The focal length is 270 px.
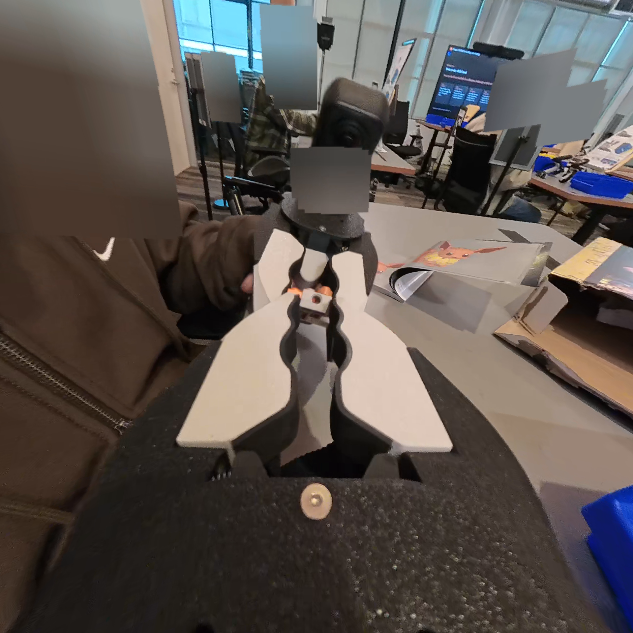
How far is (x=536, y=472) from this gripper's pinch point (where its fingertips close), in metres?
0.244

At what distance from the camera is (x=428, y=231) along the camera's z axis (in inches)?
24.31

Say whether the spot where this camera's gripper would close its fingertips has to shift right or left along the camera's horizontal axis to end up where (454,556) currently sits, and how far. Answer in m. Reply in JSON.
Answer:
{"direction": "right", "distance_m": 0.023}

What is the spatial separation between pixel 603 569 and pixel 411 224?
60.5 centimetres

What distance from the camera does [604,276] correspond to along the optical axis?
0.348 meters

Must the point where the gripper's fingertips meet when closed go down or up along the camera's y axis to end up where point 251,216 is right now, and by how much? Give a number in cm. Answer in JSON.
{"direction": "up", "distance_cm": 10.8}

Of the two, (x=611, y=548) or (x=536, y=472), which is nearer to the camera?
(x=611, y=548)

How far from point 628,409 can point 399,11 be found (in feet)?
11.691

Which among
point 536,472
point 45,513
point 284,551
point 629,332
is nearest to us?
point 284,551

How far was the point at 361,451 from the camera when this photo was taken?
2.81 inches

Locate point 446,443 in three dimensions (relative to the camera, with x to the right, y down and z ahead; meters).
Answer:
(0.032, 0.031, 0.064)

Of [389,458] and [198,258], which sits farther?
[198,258]

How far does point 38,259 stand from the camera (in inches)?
6.61

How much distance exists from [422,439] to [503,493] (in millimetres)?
18

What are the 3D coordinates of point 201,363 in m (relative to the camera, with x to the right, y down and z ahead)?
(-0.037, 0.015, 0.085)

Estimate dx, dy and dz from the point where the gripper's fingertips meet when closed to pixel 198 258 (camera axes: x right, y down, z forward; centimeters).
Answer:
(-14.2, -6.1, 17.7)

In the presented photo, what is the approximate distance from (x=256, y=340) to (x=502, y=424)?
0.270 metres

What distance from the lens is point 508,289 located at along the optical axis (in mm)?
452

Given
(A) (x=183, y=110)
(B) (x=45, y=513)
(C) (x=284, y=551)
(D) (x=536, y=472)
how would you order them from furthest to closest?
(A) (x=183, y=110), (D) (x=536, y=472), (B) (x=45, y=513), (C) (x=284, y=551)

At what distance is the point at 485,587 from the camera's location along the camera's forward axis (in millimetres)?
41

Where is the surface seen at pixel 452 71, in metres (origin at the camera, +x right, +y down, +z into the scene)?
(2.319, -4.169, 4.517)

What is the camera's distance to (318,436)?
22.2 cm

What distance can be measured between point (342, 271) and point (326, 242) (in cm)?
3.7

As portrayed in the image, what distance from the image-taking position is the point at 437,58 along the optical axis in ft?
16.128

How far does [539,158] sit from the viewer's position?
7.254 ft

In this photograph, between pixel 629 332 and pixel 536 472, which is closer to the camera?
pixel 536 472

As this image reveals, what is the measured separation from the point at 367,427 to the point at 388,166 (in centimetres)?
191.4
